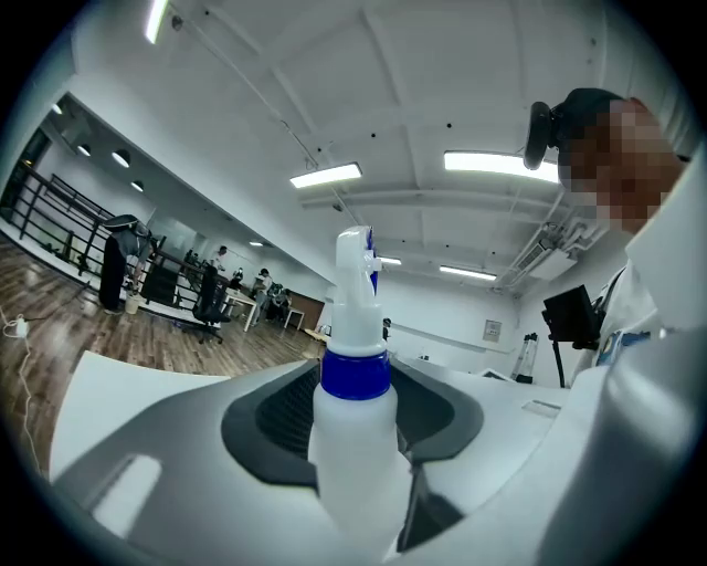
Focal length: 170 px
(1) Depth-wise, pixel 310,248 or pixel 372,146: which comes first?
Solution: pixel 372,146
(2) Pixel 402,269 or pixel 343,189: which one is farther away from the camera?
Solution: pixel 402,269
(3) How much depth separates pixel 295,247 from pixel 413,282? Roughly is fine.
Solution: 0.7 m
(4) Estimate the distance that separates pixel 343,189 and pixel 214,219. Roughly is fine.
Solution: 4.6 m
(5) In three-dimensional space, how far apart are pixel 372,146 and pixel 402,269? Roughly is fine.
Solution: 3.3 m
